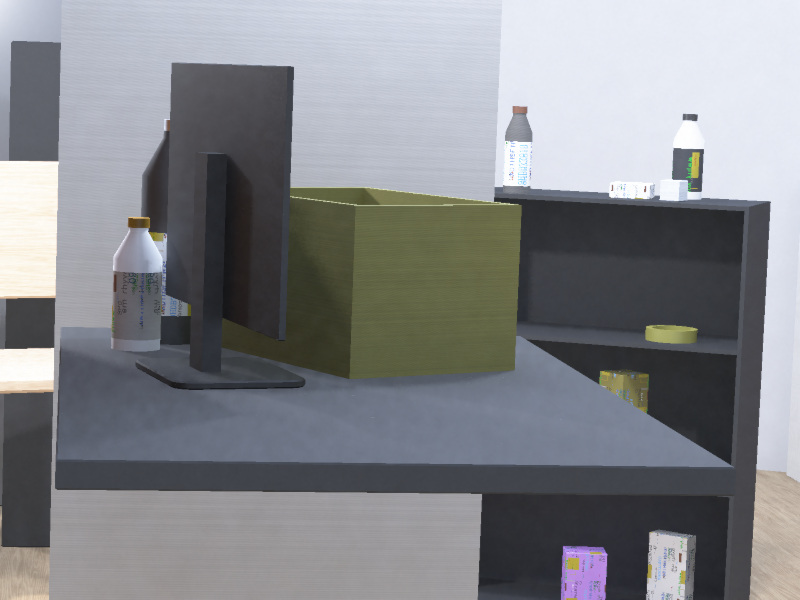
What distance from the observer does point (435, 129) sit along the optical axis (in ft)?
12.02

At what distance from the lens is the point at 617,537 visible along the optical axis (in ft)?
15.25

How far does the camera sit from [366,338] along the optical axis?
9.372ft

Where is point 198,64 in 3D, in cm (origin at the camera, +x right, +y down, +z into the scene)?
(-25.9, -30.3, 289.7)

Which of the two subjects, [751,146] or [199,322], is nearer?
[199,322]

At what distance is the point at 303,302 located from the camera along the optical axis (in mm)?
2937

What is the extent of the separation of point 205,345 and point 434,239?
334 mm

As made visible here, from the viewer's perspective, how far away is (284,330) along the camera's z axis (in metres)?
2.58

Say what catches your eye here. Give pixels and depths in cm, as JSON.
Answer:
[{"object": "monitor", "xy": [228, 218], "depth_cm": 277.1}]

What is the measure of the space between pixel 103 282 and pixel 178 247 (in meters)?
0.65

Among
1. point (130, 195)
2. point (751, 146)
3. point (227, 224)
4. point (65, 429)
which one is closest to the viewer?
point (65, 429)

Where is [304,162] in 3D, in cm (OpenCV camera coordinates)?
(-15.4, -22.2, 363.8)

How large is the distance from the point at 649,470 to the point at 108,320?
60.00 inches

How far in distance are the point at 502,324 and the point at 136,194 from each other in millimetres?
865

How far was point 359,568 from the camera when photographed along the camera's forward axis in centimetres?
372.1

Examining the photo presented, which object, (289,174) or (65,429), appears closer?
(65,429)

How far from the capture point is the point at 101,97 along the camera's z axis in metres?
3.58

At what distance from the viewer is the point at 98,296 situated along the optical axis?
11.853 feet
